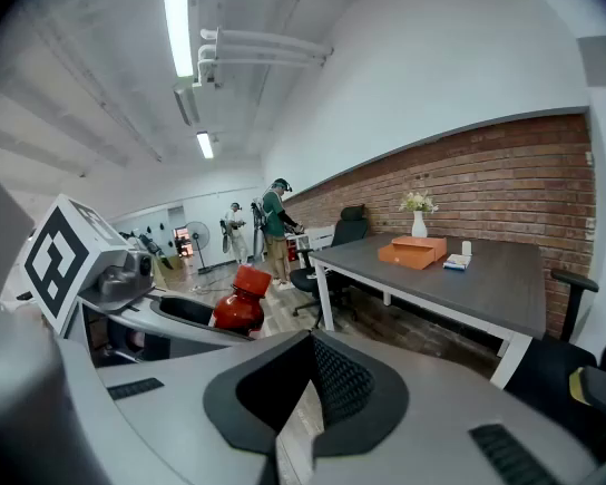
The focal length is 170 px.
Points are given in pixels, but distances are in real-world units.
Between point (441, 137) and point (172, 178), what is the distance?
487.1 centimetres

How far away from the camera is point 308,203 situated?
2.64m

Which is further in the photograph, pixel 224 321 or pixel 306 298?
pixel 306 298

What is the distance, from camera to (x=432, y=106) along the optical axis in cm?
67.4

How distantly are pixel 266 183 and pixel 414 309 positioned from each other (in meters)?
4.03

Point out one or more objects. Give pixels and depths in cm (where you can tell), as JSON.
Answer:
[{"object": "box", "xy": [412, 253]}, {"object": "white vase", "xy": [418, 224], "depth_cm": 93.3}]

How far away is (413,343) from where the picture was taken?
0.94 metres

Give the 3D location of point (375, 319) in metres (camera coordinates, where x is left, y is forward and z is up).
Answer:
(-0.640, 1.331, -0.683)

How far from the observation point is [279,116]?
2.59m

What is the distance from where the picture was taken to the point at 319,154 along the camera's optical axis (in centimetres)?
184.6

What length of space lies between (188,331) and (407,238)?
950 millimetres

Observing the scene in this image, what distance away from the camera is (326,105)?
1.49 m

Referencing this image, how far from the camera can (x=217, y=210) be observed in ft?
12.91

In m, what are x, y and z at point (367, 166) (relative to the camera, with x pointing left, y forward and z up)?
(-0.580, 1.416, 0.704)

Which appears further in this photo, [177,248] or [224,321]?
[177,248]

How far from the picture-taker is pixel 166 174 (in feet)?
10.96

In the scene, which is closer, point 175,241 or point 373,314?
point 373,314

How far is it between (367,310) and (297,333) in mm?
1632
